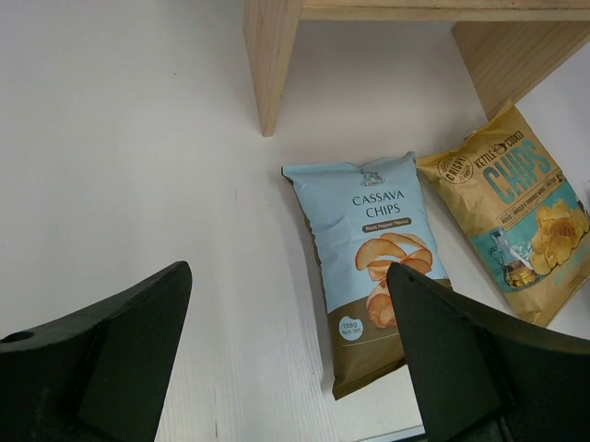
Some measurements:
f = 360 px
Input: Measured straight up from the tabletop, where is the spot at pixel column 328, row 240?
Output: roughly 62 millimeters
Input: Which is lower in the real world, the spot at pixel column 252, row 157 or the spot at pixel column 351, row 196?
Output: the spot at pixel column 252, row 157
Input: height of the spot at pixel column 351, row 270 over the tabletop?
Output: roughly 73 millimeters
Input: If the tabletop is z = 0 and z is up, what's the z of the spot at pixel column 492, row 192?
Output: roughly 77 millimeters
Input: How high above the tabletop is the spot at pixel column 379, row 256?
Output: roughly 79 millimeters
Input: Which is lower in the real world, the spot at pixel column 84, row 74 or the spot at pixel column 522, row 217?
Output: the spot at pixel column 84, row 74
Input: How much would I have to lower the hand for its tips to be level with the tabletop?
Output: roughly 302 millimeters
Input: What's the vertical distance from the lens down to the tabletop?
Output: roughly 448 millimeters
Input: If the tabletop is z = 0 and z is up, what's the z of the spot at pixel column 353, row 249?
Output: roughly 77 millimeters
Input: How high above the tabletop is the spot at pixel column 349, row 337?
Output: roughly 55 millimeters
